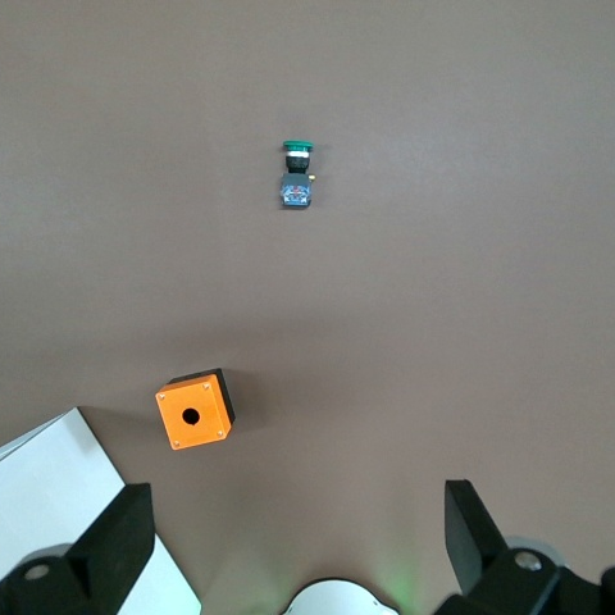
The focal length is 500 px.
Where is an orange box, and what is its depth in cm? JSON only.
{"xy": [194, 402], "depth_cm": 61.9}
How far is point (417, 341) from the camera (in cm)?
66.8
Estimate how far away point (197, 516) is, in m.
0.715
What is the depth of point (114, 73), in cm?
61.3
